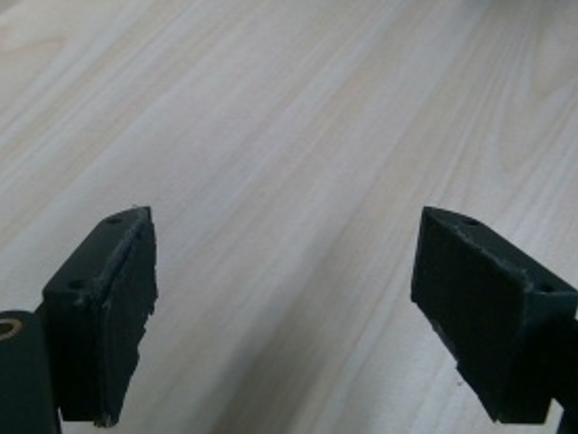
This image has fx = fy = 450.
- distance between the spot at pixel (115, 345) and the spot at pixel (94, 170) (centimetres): 9.3
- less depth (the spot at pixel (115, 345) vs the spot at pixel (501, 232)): spot at pixel (115, 345)
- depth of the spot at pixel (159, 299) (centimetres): 13.6
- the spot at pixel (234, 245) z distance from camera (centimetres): 14.6
